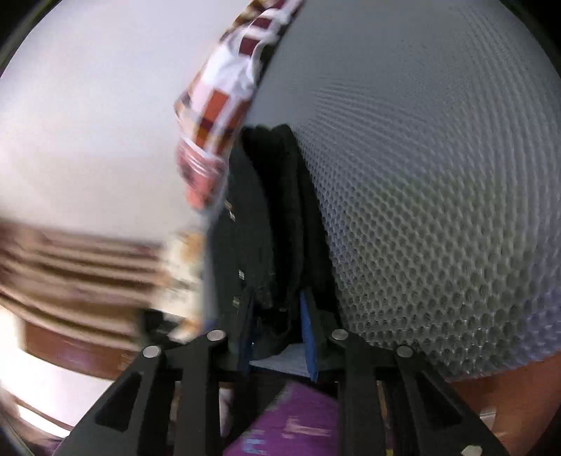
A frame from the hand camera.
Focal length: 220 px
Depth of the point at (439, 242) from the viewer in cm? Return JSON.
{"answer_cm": 7.2}
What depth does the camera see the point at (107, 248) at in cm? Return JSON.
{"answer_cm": 112.9}
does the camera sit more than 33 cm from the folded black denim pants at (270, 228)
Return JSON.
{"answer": false}
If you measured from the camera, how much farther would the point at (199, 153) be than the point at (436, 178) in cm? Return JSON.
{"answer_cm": 46.8}
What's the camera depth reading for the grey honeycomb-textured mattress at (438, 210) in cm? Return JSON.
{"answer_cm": 7.4}
